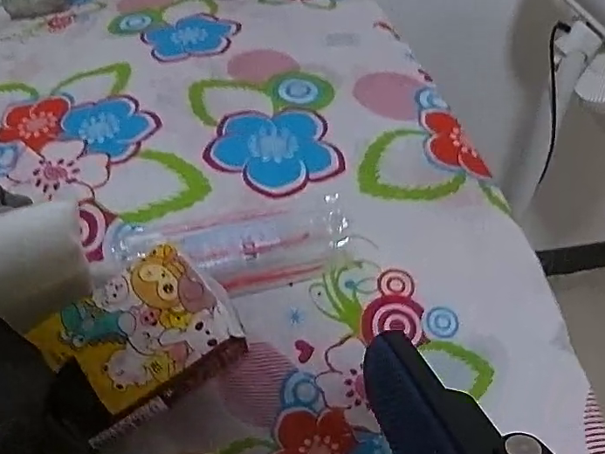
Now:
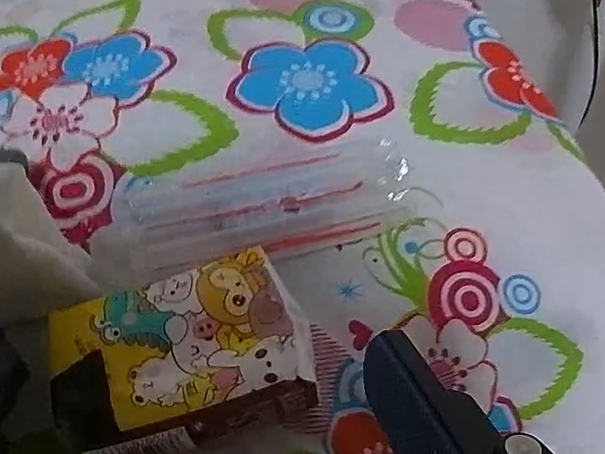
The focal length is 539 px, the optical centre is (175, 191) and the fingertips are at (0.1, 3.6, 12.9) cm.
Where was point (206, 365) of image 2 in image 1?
[159, 345]
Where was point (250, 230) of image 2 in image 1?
[216, 270]
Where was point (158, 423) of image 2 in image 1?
[138, 401]
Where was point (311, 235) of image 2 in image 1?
[266, 274]
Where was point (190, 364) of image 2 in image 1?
[147, 348]
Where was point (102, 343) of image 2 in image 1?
[73, 351]
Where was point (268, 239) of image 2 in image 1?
[231, 278]
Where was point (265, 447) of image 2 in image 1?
[223, 432]
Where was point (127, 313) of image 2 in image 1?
[84, 321]
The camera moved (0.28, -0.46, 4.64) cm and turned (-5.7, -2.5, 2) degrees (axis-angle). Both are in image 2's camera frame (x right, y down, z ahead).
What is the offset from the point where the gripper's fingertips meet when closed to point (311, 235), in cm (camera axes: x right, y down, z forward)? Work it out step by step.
In image 1: (266, 274)
Lens distortion: small
Corrected for the turn = (266, 274) rotated by (5.7, 2.5, -2) degrees = (291, 217)
Shift in x = 291 − 311 = -20 px
Pixels from centre = 291 − 175 = 116 px
Depth = (focal length × move right − pixels from centre × move ahead) / shift = (539 × 0.28 − 116 × 4.64) / (-20) = (150.92 − 538.24) / (-20) = -387.32 / (-20) = 19.4 cm
Right of the camera = (x − centre x) × depth / focal length = (311 − 175) × 19.4 / 539 = 4.9 cm
Down from the camera = (y − centre y) × depth / focal length = (235 − 191) × 19.4 / 539 = 1.6 cm
From the fingertips = (right, down, depth) − fingertips = (4.9, 1.6, 19.4) − (0.1, 3.6, 12.9) = (4.8, -2.0, 6.5) cm
If I closed now, would that point be between the fingertips? no
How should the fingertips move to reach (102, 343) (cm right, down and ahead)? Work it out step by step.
In image 1: (73, 351)
Lens distortion: small
Corrected for the turn = (73, 351) rotated by (5.7, 2.5, -2) degrees = (104, 296)
Shift in y = 296 − 343 = -47 px
Pixels from centre = 296 − 191 = 105 px
Depth = (focal length × move down − pixels from centre × move ahead) / shift = (539 × (-0.46) − 105 × 4.64) / (-47) = (-247.94 − 487.2) / (-47) = -735.14 / (-47) = 15.6 cm
Right of the camera ≈ -2.2 cm
Down from the camera ≈ 4.6 cm
From the fingertips = (right, down, depth) − fingertips = (-2.2, 4.6, 15.6) − (0.1, 3.6, 12.9) = (-2.3, 1.0, 2.7) cm
If I closed now, would that point be between the fingertips? no
